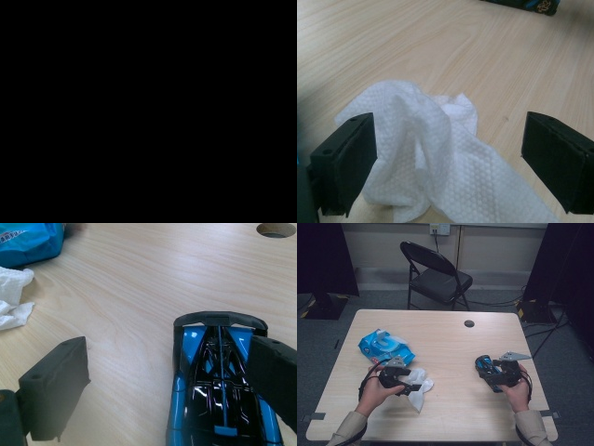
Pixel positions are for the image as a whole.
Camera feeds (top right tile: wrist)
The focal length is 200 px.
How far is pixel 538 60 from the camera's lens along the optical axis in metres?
0.244

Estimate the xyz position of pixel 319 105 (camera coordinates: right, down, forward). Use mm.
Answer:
(-100, -5, 152)

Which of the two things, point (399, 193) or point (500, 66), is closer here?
point (399, 193)

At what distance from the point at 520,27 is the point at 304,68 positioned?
25.5cm

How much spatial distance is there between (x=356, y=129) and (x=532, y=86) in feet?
0.632

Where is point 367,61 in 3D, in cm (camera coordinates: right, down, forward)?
(-7.3, -4.7, 18.5)

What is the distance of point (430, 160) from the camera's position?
0.120m

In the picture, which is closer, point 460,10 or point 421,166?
point 421,166

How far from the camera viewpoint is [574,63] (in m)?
0.257

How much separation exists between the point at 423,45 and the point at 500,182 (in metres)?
0.152

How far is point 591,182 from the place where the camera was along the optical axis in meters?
0.068

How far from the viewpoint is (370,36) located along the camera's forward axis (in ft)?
0.662

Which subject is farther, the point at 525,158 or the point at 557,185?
the point at 525,158

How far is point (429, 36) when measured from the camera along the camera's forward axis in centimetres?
22.2

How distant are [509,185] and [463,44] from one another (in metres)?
0.155

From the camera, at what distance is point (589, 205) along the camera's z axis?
70 mm

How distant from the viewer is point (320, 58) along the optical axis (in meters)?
0.175

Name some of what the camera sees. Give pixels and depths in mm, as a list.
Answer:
- crumpled white wipe (428,153): 121 mm
